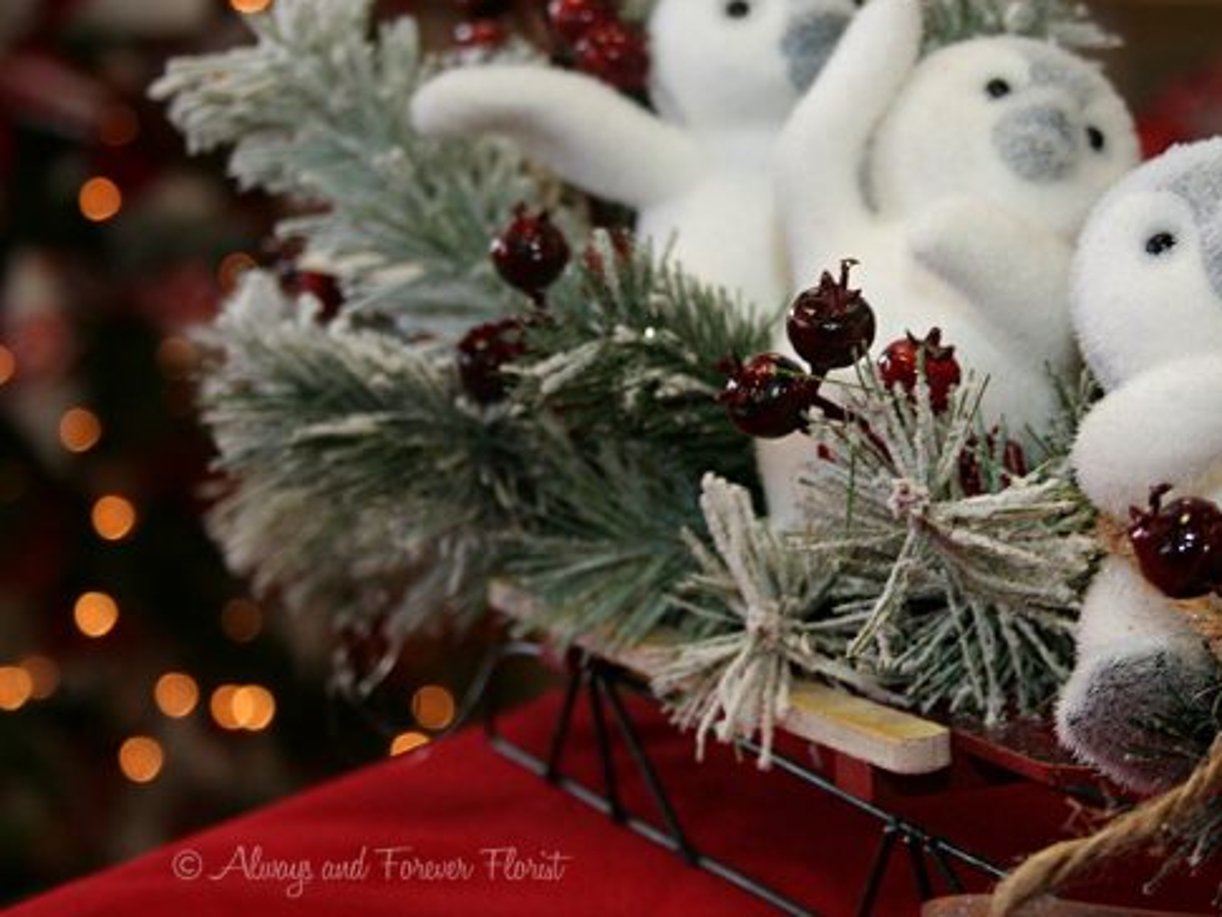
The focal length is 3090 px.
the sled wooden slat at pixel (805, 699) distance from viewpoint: 74.0 centimeters
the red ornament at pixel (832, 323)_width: 2.0 centimeters
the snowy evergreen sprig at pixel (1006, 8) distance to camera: 85.8 centimeters
